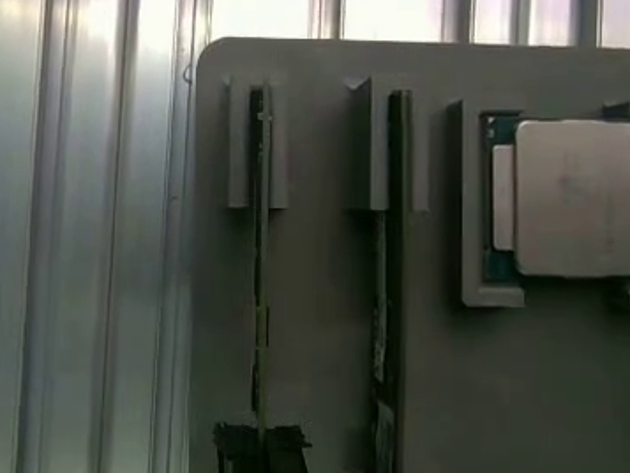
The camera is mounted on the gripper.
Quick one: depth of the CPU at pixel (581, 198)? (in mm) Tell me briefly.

The camera is 199 millimetres from the CPU at pixel (581, 198).

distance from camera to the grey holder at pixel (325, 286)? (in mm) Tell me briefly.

202 millimetres, roughly.

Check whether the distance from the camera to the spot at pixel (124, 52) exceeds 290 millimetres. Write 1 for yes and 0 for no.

0

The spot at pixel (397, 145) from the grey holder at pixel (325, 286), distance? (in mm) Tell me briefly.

About 46 millimetres.

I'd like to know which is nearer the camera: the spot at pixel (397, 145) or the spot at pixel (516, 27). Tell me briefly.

the spot at pixel (397, 145)

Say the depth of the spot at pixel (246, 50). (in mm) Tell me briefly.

Estimated at 198 millimetres.

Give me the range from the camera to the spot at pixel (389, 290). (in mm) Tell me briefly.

Maybe 190 millimetres.

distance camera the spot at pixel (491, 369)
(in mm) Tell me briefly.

210 millimetres, roughly.

